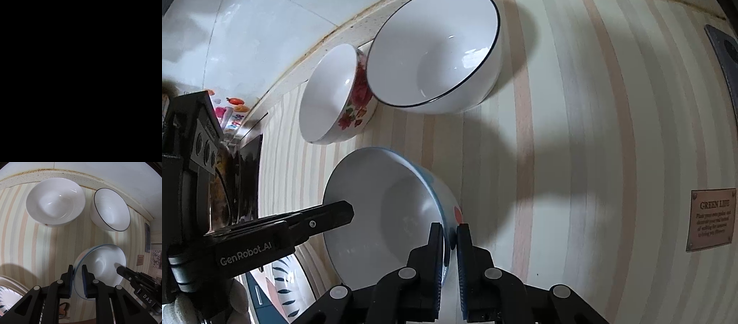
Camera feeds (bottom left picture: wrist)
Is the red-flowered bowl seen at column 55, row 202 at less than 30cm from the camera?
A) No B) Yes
B) Yes
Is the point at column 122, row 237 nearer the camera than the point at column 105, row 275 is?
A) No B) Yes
A) No
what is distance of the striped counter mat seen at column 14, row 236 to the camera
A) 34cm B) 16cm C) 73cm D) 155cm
B) 16cm
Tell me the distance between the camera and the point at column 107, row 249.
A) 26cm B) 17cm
B) 17cm
